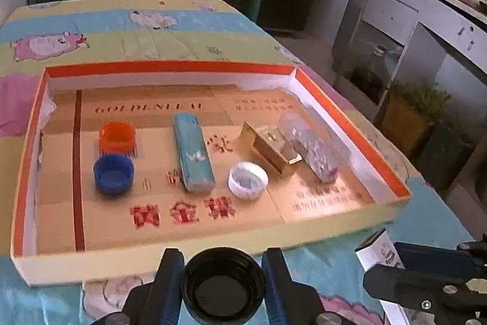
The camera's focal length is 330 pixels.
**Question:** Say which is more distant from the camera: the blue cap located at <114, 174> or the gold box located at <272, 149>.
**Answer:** The gold box, I'd say.

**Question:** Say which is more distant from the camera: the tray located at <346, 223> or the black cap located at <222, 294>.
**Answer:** The tray, I'd say.

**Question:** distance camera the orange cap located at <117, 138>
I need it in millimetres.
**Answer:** Roughly 264 millimetres from the viewpoint.

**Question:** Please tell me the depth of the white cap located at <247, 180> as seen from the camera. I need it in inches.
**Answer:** 10.4 inches or so.

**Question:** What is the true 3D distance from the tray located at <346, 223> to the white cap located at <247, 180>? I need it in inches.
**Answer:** They're about 3.4 inches apart.

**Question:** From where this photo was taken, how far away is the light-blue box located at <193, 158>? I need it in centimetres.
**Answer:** 25.8 centimetres.

